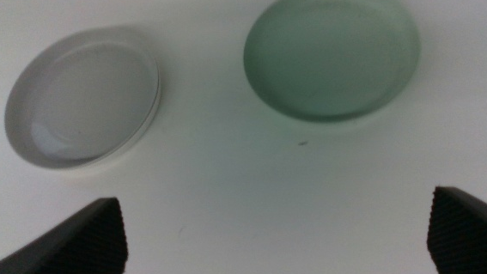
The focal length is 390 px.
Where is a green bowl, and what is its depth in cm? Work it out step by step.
Location: (332, 51)
Edges: (243, 52), (420, 52)
Size in the image = 420 - 243 = 177 px
True size ≈ 19.0 cm
Depth = focal length × true size / size in the image = 390 × 19.0 / 177 = 41.9 cm
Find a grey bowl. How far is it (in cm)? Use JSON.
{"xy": [83, 104], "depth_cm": 46.1}
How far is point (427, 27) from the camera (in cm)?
42.2
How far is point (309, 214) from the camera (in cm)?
36.1
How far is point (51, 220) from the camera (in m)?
0.401
